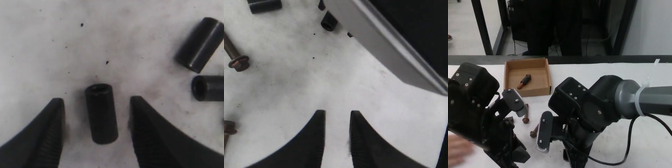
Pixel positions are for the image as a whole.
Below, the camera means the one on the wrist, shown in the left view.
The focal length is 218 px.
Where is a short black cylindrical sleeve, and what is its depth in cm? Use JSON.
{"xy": [101, 113], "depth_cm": 13.3}
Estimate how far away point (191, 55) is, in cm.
14.2
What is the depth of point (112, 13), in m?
0.14
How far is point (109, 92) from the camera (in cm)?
13.4
